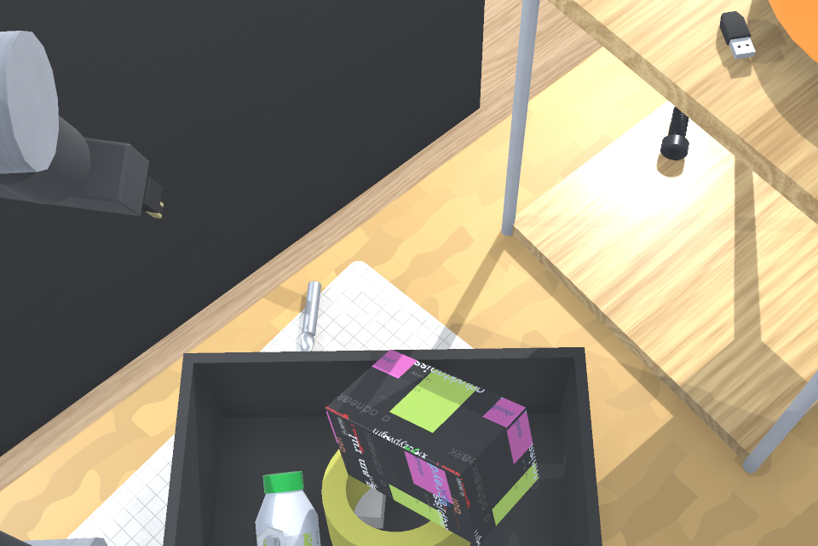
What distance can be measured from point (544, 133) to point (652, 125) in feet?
0.336

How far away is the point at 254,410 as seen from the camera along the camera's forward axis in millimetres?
870

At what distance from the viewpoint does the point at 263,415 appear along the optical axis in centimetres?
87.9

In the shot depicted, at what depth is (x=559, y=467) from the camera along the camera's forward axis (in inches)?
33.67

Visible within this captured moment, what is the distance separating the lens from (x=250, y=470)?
862mm

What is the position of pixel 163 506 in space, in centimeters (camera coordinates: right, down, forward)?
(-20.1, 19.0, 85.3)

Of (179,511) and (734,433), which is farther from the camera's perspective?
(734,433)

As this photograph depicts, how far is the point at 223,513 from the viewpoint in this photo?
84.6 cm

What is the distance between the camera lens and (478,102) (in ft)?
5.795

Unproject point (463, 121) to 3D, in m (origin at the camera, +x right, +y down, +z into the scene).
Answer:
(0.093, -0.256, 1.771)

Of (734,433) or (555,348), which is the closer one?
(555,348)

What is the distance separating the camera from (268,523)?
0.772m

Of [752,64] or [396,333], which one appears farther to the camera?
[396,333]

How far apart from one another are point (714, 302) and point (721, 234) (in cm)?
7.0

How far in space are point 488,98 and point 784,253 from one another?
932 millimetres

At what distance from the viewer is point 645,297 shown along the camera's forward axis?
0.910 meters

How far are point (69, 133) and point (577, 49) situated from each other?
1.334 m

